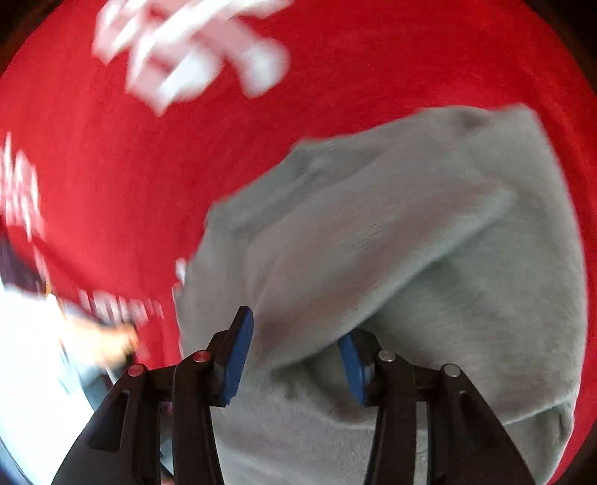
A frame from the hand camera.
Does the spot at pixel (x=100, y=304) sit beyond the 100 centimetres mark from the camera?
No.

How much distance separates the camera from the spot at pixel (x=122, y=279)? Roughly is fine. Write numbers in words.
Forty-one centimetres.

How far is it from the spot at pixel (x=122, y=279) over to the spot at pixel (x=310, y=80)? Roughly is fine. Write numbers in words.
Fifty-two centimetres.

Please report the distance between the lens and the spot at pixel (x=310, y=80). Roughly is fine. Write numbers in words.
Fourteen centimetres.

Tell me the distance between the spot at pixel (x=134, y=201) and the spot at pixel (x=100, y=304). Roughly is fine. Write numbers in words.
Fifty-eight centimetres.

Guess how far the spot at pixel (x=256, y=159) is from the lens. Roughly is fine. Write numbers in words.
Twenty-one centimetres.

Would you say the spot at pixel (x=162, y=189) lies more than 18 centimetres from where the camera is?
Yes.

